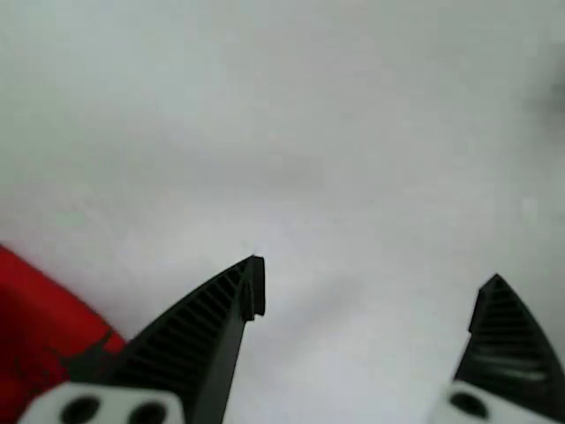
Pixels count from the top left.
What's the distance to the red shirt at <36, 328> from the camera position (centimetres)? Number only. Answer: 17.0
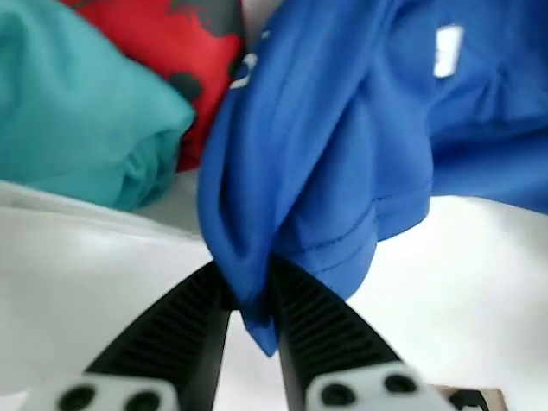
What's the distance to the teal shirt at <77, 110> from the camera position (centimetres)? Number only. Answer: 10.5
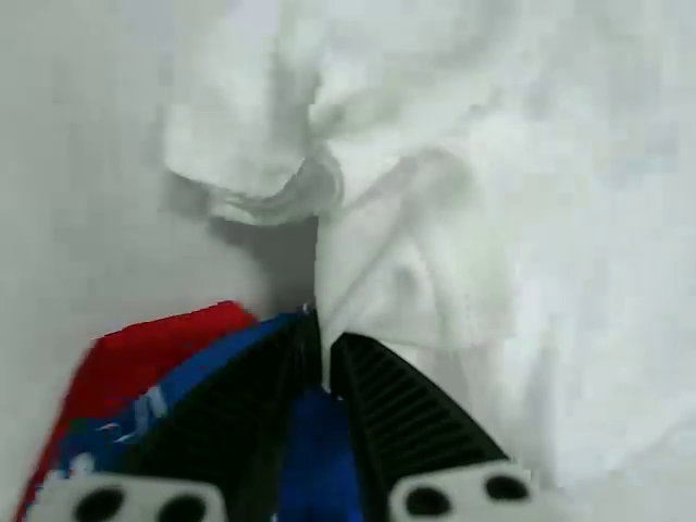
What's the distance to the spot at <425, 435> from the camera position (centimetres)? Number only. Answer: 9.0
